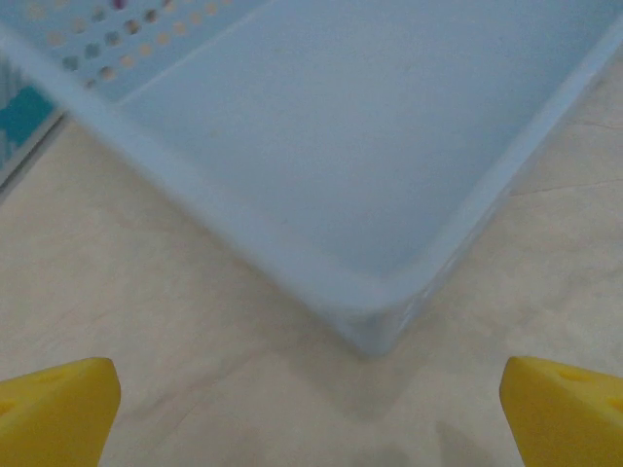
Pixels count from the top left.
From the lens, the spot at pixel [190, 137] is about 9 in away.
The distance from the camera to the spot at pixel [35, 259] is 8 in.
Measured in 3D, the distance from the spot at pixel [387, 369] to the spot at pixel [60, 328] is 6 in.
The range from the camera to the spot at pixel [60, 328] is 7 in.
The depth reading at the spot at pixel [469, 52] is 9 in.
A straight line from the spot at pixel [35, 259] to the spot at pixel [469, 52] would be 11 in long.
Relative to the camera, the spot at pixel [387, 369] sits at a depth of 6 in.
